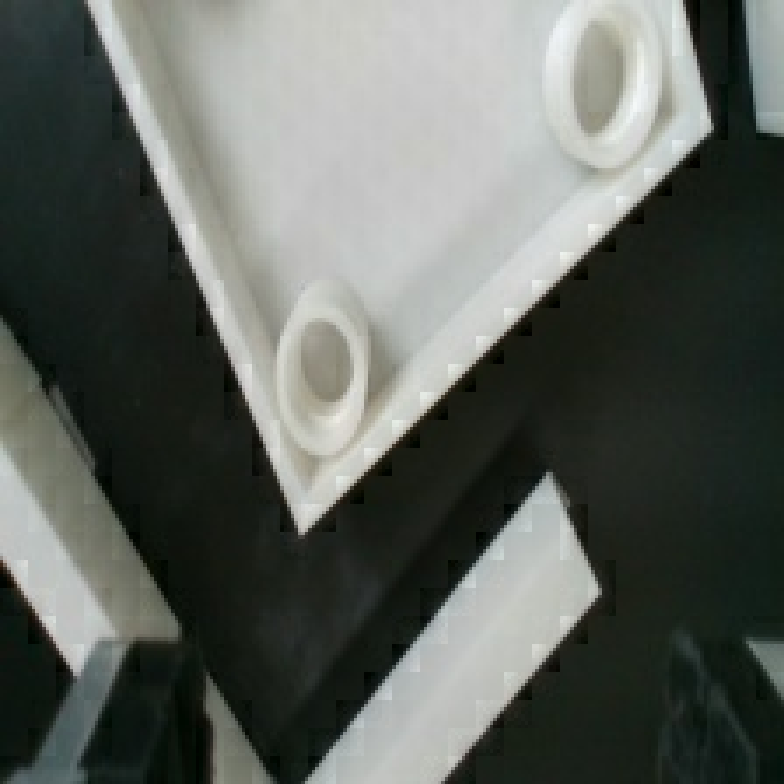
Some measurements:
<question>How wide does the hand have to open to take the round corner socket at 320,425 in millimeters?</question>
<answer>32 mm.</answer>
